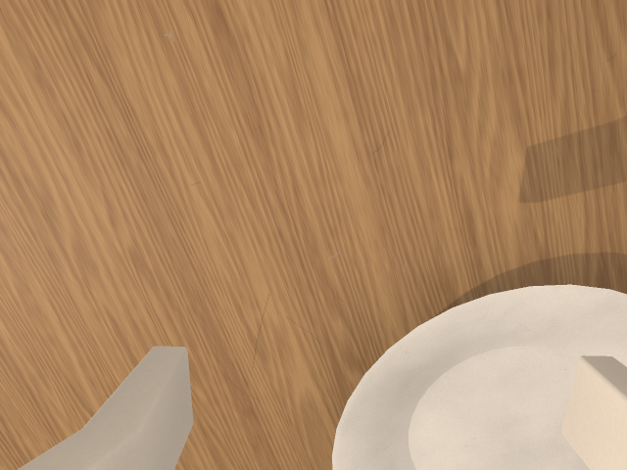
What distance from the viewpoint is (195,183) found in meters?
0.171

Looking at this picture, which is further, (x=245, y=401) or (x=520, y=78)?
(x=245, y=401)

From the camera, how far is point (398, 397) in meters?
0.188

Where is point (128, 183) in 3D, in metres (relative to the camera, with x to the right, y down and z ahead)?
(-0.079, -0.022, 0.171)

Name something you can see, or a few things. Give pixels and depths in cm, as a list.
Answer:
- plate [482,384]: 19.3 cm

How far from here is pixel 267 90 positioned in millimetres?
159

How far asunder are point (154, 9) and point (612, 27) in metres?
0.172

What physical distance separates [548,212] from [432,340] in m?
0.073

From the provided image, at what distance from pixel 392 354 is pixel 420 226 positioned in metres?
0.056

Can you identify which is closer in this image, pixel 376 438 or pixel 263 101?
pixel 263 101

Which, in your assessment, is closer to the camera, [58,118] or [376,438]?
[58,118]

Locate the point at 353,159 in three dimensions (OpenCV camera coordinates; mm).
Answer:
(16, -31, 166)

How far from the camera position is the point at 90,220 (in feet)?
0.579

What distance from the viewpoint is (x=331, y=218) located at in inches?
6.85

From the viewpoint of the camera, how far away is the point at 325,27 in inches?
5.98

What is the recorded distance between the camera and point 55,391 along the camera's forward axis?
0.668 feet

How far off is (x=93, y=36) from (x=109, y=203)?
0.215ft

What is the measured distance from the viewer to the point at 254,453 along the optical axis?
0.213 m
